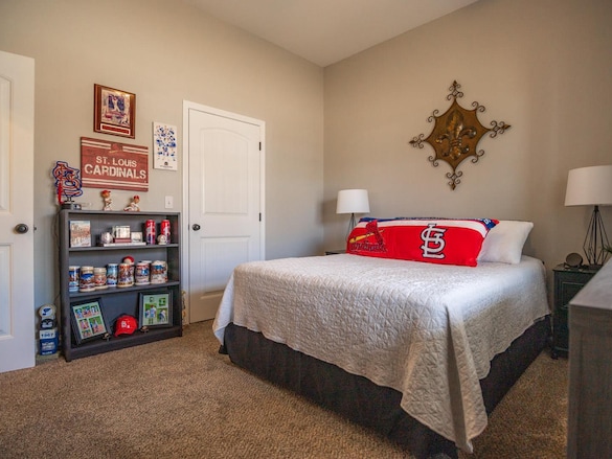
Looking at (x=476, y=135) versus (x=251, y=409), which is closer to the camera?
(x=251, y=409)

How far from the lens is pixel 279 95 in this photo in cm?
377

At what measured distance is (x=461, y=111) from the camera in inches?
119

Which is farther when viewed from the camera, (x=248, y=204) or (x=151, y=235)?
(x=248, y=204)

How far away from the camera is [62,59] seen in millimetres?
2389

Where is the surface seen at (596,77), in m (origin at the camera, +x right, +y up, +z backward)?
(2.09, 1.09, -2.37)

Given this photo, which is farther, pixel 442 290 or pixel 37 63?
pixel 37 63

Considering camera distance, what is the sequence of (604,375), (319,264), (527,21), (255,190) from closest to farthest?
1. (604,375)
2. (319,264)
3. (527,21)
4. (255,190)

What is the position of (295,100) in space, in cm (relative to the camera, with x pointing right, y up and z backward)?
(-12, 153, -394)

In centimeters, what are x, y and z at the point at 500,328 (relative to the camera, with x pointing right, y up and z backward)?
(92, -47, -156)

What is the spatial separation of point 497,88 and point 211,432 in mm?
3226

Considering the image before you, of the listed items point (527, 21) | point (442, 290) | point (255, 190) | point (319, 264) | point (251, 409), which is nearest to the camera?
point (442, 290)

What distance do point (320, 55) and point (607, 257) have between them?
3.40 metres

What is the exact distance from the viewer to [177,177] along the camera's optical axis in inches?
117

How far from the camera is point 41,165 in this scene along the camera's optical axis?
231 centimetres

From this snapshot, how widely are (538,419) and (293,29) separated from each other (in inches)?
144

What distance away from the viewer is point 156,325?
2721 mm

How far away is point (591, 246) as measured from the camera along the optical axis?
7.87ft

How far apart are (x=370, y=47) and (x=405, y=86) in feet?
2.26

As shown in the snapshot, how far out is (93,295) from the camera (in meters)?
2.33

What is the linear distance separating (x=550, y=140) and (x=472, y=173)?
0.61 meters

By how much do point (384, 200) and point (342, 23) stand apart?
182 centimetres

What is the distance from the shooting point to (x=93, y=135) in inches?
99.6
